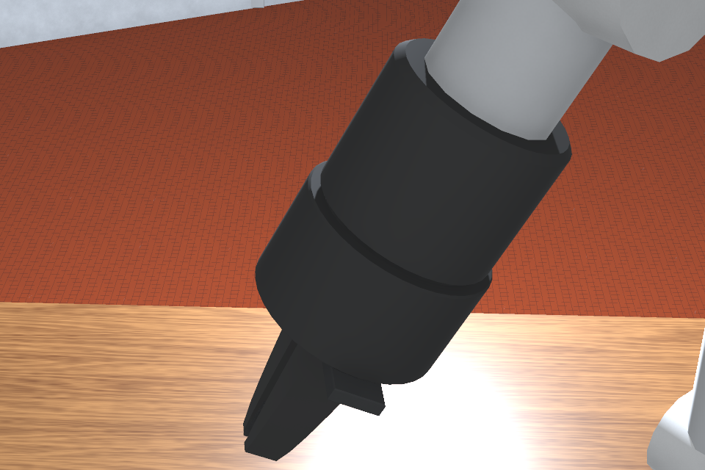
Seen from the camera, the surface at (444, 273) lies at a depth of 42.9 cm.
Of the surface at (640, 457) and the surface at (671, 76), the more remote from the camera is the surface at (671, 76).
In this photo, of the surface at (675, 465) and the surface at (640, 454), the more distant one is the surface at (640, 454).
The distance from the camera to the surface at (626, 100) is 340.0 cm.
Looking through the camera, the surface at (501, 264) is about 270.8 cm away.
